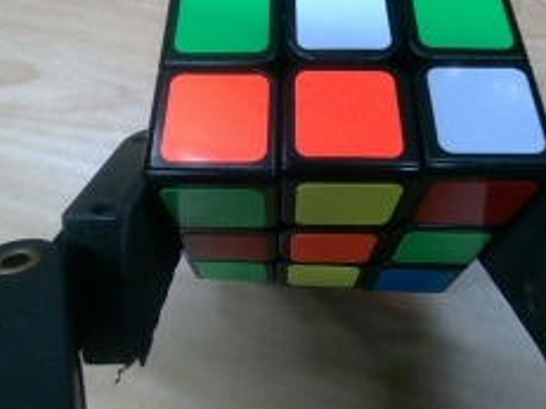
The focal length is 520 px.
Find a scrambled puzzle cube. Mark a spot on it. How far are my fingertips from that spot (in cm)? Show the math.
Where the fingertips would meet: at (316, 169), depth: about 11.2 cm
Scrambled puzzle cube: at (355, 154), depth: about 6.6 cm
Forward = object depth - fingertip depth = 6.6 - 11.2 = -4.6 cm
Right of the fingertips: about 0.1 cm
Down from the fingertips: about -0.5 cm
Total distance = sqrt(forward^2 + right^2 + down^2) = sqrt((-4.6)^2 + 0.1^2 + (-0.5)^2) = 4.6 cm
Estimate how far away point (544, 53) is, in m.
0.155
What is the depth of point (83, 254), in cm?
6.6
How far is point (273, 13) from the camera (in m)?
0.077
